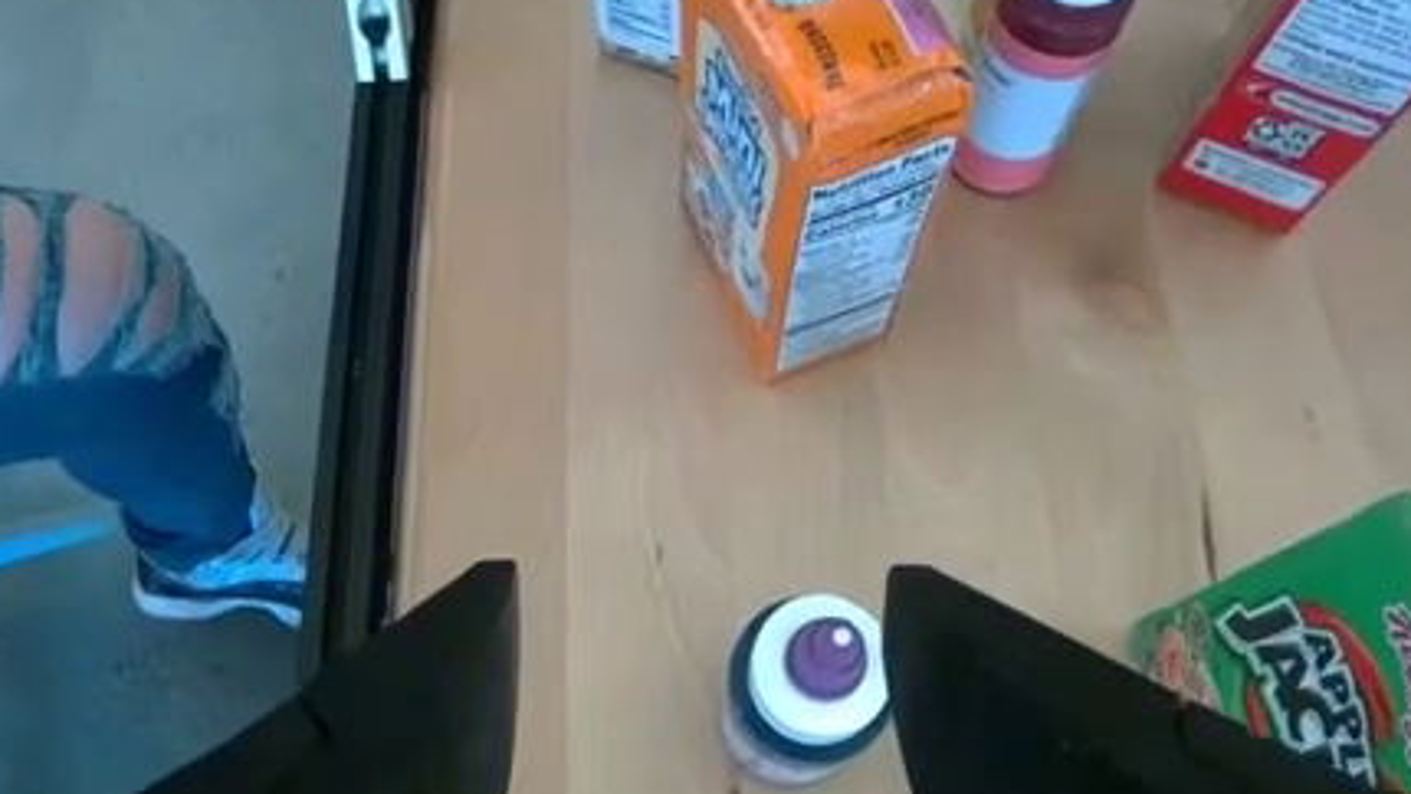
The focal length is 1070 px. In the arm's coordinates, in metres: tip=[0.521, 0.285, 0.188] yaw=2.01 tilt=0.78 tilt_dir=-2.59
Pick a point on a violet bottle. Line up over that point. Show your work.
Violet bottle: at (815, 680)
Going straight down, the gripper lands at: (726, 788)
Gap right in the picture ≈ 0.017 m
Gap up in the picture ≈ 0.011 m
Picture right, in the arm's axes = (cos(yaw), sin(yaw)) = (cos(2.01), sin(2.01)) = (-0.425, 0.905)
Picture up, in the arm's axes = (-sin(yaw), cos(yaw)) = (-0.905, -0.425)
Move = gap right × picture right + gap up × picture up = 0.017 × (-0.425, 0.905) + 0.011 × (-0.905, -0.425) = (-0.017, 0.011) m
New position = tip + move = (0.521, 0.285) + (-0.017, 0.011) = (0.504, 0.296) m
Length of the move = √((-0.017)² + 0.011²) = 0.02025 m
Lined up to begin with (within 0.02 m)? 0.02025 ≥ 0.02, so no
